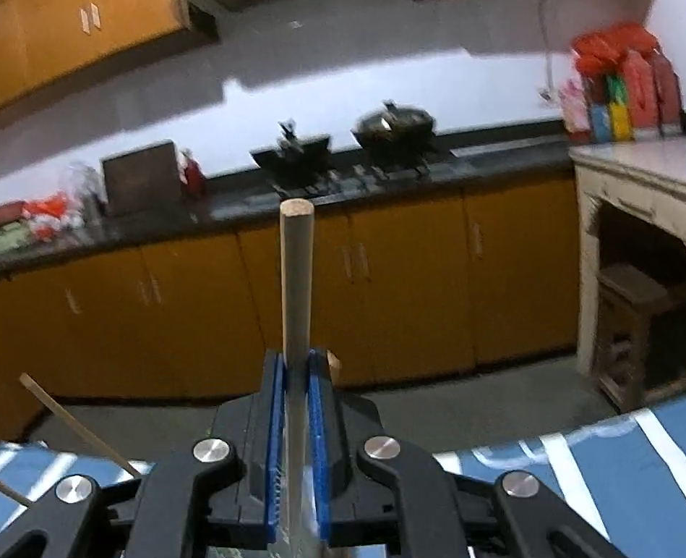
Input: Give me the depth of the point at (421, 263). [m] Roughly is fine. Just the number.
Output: 1.4
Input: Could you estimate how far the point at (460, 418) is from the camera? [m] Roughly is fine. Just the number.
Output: 1.4
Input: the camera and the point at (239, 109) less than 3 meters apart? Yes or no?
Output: Yes.
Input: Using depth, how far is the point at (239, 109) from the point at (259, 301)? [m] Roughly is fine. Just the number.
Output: 0.9
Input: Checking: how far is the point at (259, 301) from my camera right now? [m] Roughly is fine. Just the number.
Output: 1.5
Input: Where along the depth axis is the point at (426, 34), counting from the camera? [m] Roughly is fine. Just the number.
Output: 1.7
